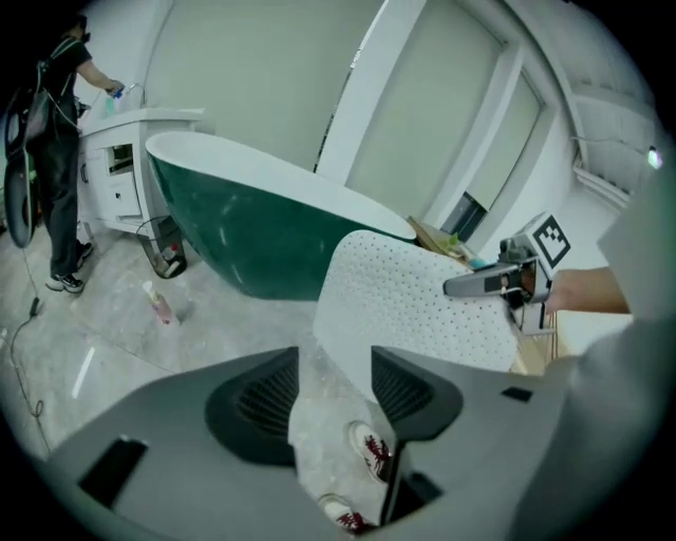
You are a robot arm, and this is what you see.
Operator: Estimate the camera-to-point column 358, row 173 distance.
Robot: 109.6cm.
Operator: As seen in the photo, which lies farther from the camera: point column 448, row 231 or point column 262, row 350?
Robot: Point column 448, row 231.
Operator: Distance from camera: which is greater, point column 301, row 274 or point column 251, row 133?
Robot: Point column 251, row 133.
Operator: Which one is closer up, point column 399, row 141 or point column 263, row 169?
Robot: Point column 263, row 169.
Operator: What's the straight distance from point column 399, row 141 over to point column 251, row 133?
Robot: 104.1cm.
